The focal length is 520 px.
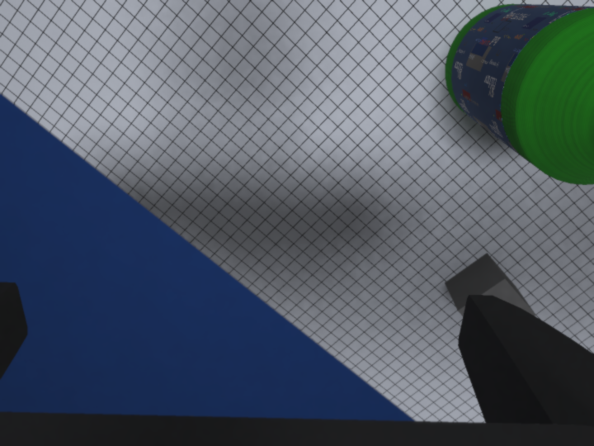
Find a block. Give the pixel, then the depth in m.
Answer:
[484, 283], 0.318 m

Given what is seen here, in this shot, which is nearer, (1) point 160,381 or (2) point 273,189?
(2) point 273,189

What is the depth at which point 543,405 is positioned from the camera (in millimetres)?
87

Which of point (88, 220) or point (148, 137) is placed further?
point (88, 220)

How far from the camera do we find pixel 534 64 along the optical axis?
185 mm

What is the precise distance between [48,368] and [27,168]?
0.56m

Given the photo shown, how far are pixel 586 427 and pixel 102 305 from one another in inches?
52.33

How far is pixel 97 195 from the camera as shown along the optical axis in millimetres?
1166

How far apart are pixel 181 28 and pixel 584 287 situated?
0.996 ft

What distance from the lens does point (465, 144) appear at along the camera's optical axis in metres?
0.31

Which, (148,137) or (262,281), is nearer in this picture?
(148,137)

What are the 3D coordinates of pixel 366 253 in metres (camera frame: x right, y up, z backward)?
(0.046, -0.020, -0.341)

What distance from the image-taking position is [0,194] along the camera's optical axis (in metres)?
1.17

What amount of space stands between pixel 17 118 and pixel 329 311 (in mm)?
1004

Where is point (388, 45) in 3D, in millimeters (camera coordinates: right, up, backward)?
(51, 99, -289)

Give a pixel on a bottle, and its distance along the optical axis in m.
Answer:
[530, 83], 0.186 m

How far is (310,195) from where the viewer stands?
0.33 m

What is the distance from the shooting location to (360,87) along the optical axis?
29.8cm

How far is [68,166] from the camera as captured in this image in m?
1.14
